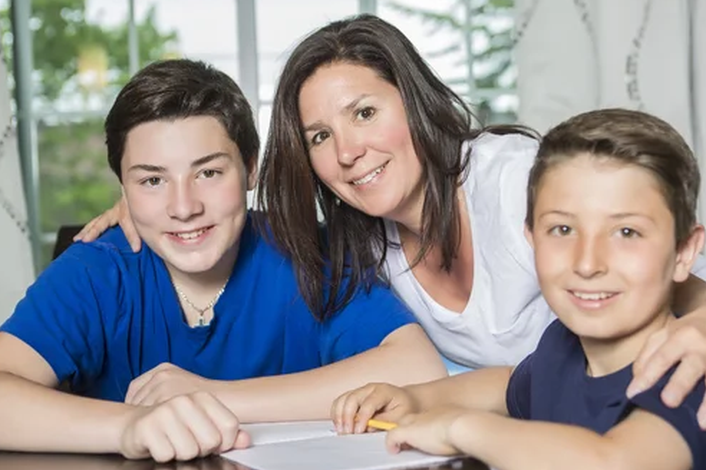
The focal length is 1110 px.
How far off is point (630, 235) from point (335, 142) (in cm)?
64

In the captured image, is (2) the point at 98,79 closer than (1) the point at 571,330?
No

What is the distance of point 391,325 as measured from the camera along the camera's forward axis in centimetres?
156

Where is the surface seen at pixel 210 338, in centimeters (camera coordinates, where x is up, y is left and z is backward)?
(-15, 21, -165)

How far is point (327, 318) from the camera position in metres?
1.63

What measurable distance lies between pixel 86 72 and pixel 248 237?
504 centimetres

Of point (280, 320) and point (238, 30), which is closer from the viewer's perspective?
point (280, 320)

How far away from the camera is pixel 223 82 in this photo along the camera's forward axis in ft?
5.45

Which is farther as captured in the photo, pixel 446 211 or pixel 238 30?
pixel 238 30

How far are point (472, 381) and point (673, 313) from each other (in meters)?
0.26

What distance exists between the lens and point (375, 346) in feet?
5.06

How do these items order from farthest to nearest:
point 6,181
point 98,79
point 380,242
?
point 98,79 > point 6,181 > point 380,242

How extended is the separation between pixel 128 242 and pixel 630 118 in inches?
33.4

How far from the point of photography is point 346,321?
5.24 ft

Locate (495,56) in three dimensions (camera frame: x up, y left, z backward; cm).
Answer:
(71, -57, -439)

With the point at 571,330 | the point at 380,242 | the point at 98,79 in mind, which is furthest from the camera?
the point at 98,79

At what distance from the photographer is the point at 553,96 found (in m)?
2.90

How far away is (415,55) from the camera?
1.70 meters

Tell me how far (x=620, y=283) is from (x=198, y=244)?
69 centimetres

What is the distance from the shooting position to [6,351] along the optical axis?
1411 mm

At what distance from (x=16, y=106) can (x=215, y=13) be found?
4.48ft

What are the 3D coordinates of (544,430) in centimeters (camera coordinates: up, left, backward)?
(-17, -16, -95)

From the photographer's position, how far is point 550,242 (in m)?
1.15
